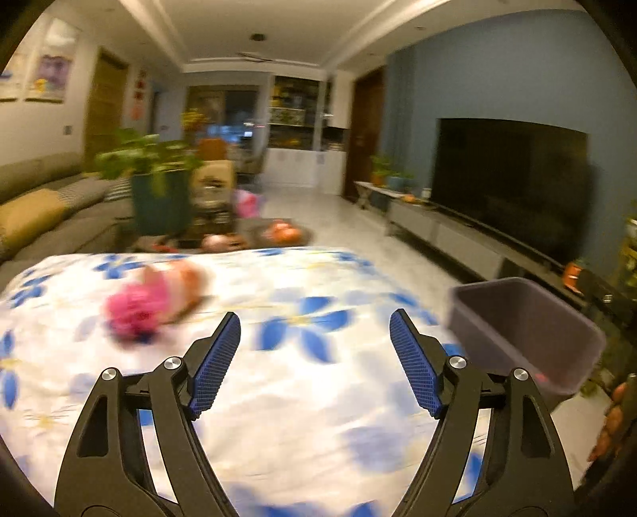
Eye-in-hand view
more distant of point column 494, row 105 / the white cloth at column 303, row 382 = Point column 494, row 105
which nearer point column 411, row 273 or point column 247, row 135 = Point column 411, row 273
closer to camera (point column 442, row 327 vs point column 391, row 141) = Point column 442, row 327
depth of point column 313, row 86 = 4.10 meters
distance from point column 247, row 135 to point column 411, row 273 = 4.17 meters
